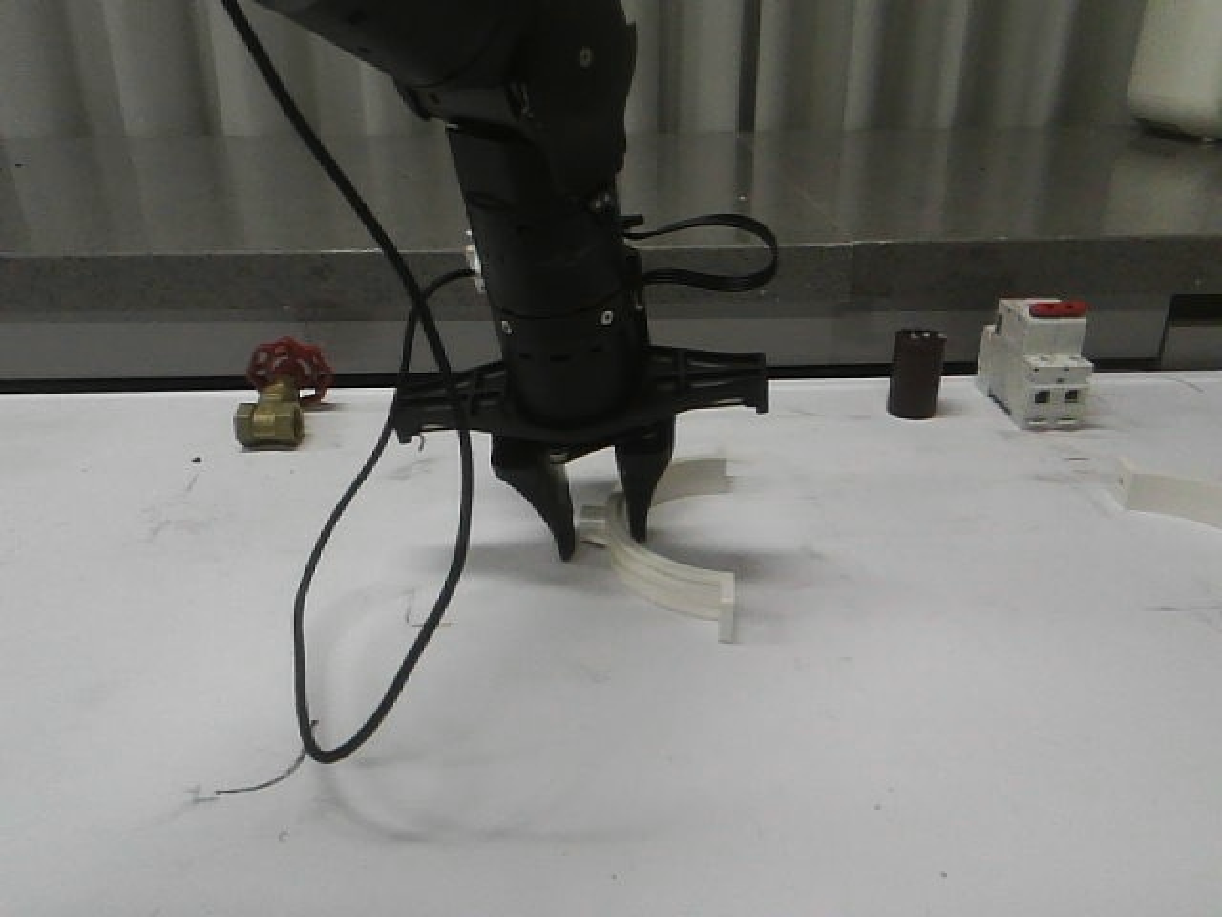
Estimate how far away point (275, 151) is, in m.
1.22
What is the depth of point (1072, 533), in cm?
46.3
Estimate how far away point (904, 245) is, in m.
0.62
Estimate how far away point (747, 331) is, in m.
0.66
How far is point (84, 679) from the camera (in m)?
0.37
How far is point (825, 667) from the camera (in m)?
0.37
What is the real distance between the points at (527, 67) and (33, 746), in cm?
29.3
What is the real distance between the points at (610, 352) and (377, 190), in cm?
98.5
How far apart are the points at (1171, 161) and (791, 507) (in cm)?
85.1
